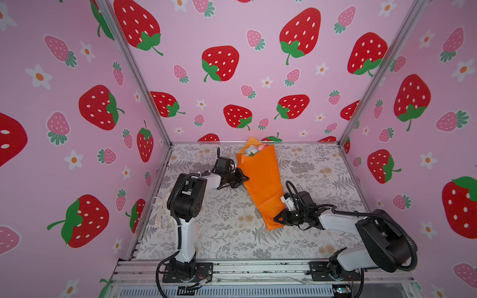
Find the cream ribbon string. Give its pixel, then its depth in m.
(161, 221), 0.863 m
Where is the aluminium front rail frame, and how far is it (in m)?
(134, 278), 0.750 m
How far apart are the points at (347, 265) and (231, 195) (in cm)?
58.7
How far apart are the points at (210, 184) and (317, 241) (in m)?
0.562
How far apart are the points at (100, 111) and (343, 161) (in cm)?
127.2
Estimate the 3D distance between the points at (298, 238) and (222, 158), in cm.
51.7
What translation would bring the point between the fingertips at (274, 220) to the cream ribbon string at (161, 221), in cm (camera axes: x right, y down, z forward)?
-54.3, 0.1, -2.1
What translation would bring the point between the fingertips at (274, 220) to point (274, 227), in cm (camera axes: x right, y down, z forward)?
-0.2, 3.2, -1.4
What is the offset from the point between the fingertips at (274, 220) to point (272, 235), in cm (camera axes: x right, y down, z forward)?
-1.4, 6.0, -3.0
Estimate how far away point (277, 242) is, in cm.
83.3
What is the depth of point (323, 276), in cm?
74.2
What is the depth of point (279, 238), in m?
0.847
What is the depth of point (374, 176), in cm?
96.0
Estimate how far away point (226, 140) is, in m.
1.267
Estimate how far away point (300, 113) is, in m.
1.111
